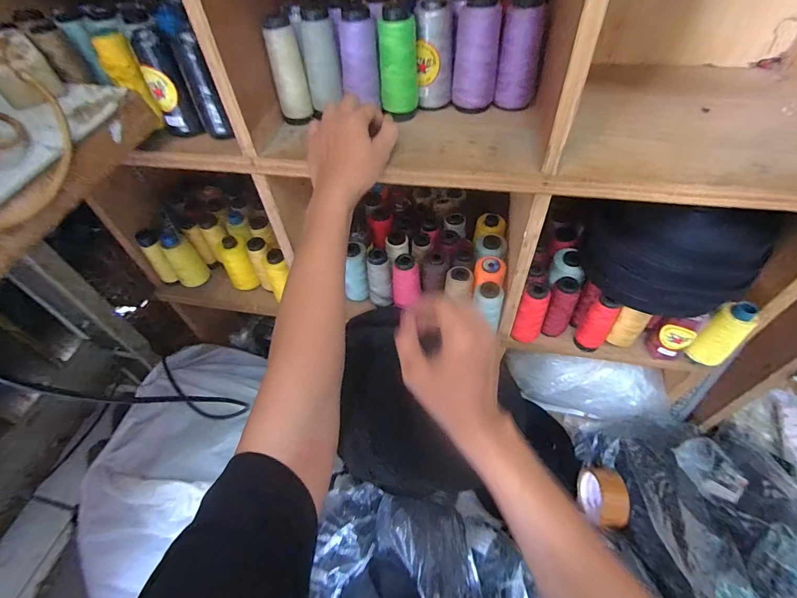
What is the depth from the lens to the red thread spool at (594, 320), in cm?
58.1
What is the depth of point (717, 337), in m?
0.524
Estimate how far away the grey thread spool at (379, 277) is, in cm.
65.0
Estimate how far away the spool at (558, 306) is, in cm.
59.9
